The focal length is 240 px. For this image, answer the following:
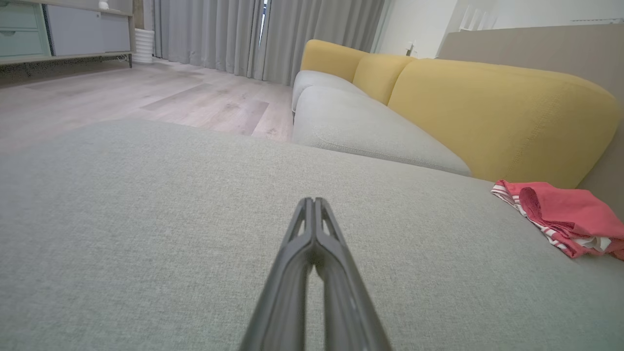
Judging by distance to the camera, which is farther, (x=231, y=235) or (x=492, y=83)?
(x=492, y=83)

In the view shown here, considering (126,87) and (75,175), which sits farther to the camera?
(126,87)

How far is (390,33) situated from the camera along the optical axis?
8.688ft

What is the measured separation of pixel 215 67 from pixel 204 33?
16.51 inches

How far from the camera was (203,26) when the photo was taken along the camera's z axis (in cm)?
307.3

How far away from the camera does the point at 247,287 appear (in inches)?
7.30

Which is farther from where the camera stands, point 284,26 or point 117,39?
point 284,26

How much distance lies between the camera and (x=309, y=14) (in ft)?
10.125

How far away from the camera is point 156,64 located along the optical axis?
281.0 cm

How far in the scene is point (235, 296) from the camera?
178 millimetres

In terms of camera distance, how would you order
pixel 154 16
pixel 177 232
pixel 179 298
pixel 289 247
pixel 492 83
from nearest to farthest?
pixel 289 247, pixel 179 298, pixel 177 232, pixel 492 83, pixel 154 16

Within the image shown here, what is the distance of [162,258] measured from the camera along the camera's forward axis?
0.622 feet

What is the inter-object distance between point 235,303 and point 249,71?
3715 millimetres

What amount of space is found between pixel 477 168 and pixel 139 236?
92.2 centimetres

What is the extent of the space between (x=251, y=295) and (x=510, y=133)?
0.859 metres

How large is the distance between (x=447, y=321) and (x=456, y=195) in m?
0.262

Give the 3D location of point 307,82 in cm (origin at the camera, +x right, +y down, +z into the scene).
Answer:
(-3.2, -78.6, 180.1)

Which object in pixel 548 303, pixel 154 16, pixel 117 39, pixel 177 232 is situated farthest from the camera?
pixel 154 16

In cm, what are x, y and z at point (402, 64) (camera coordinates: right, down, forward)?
(61.2, -82.2, 159.0)

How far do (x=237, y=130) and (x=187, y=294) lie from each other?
1440 mm

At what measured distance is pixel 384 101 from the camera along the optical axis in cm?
170.6

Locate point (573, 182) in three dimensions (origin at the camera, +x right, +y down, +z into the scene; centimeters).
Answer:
(82.1, -1.0, 70.8)

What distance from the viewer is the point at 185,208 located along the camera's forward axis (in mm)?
239
